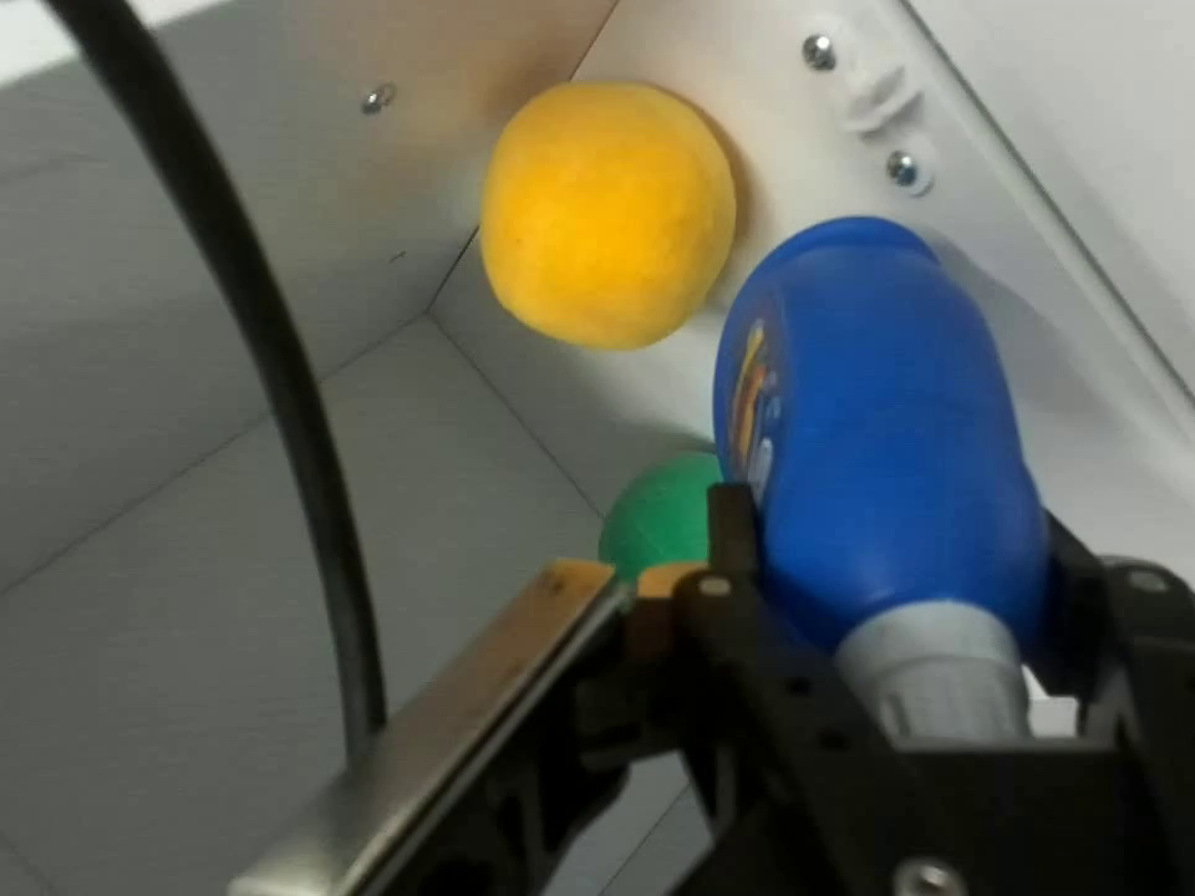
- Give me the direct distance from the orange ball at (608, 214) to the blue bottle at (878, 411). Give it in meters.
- roughly 0.103 m
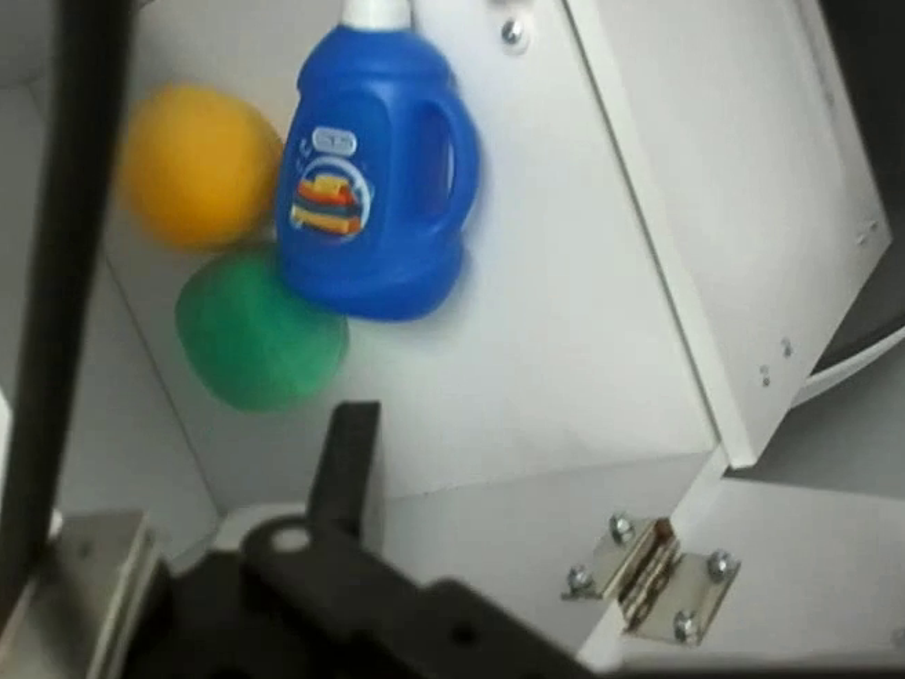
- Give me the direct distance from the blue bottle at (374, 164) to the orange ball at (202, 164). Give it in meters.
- roughly 0.072 m
